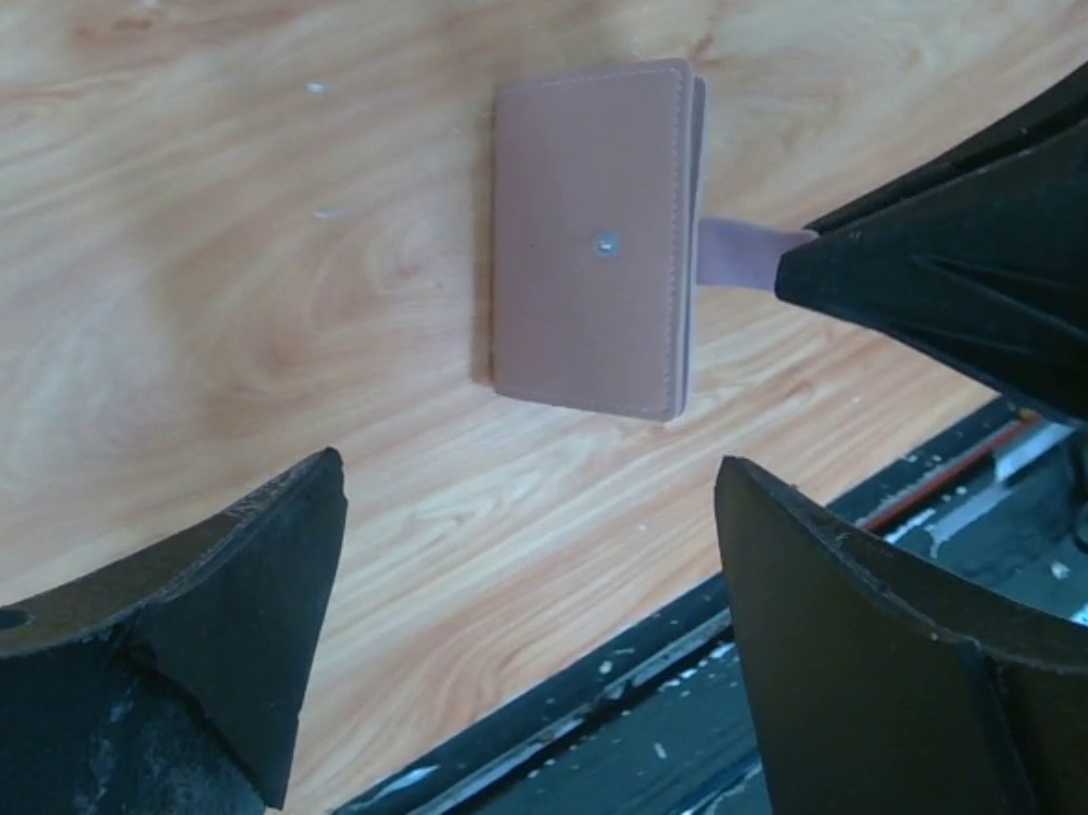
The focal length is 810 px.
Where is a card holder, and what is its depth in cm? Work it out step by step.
Position in the image: (606, 258)
Opposite edges: (648, 418), (653, 62)
Span in pixels = sqrt((653 - 648)^2 + (418 - 62)^2) = 356 px
Physical span: about 10.3 cm
Depth = focal length * physical span / span in pixels = 810 * 10.3 / 356 = 23.4 cm
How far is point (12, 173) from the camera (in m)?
0.225
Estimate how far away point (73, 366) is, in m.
0.239
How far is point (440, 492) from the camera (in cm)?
29.1
